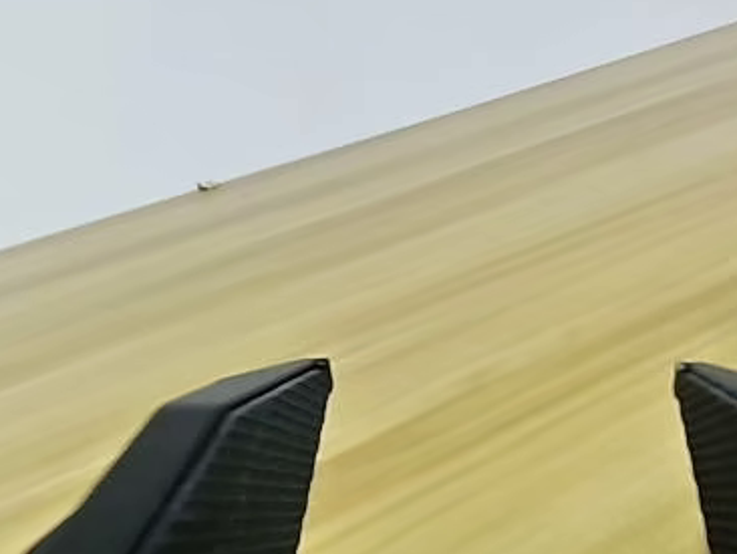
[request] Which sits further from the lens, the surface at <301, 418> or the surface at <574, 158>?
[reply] surface at <574, 158>
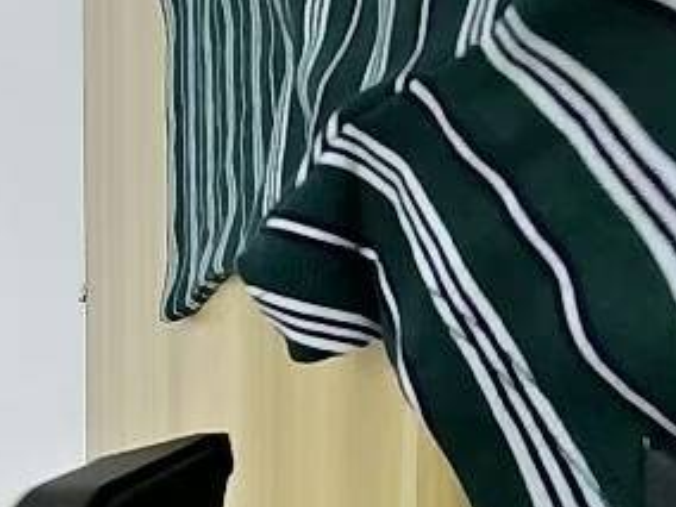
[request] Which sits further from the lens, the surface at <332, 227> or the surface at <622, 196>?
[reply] surface at <332, 227>
